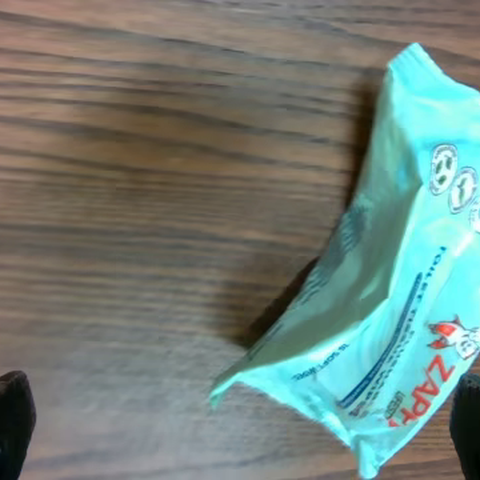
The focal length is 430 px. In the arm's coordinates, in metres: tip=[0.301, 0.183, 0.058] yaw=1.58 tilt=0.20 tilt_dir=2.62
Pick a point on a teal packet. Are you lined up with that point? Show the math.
Teal packet: pixel (476, 195)
Where the gripper would land: (222, 290)
Offset right in the picture ~ 0.070 m
Offset up in the picture ~ 0.039 m
Picture right, in the arm's axes = (cos(yaw), sin(yaw)) = (cos(1.58), sin(1.58)) = (-0.009, 1.000)
Picture up, in the arm's axes = (-sin(yaw), cos(yaw)) = (-1.000, -0.009)
Move = offset right * picture right + offset up * picture up = 0.070 * (-0.009, 1.000) + 0.039 * (-1.000, -0.009) = (-0.040, 0.070) m
Target = tip + move = (0.301, 0.183) + (-0.040, 0.070) = (0.261, 0.253) m
Length of the move = sqrt((-0.040)**2 + 0.070**2) = 0.081 m
Lined up (within 0.02 m)? 0.081 >= 0.02, so no
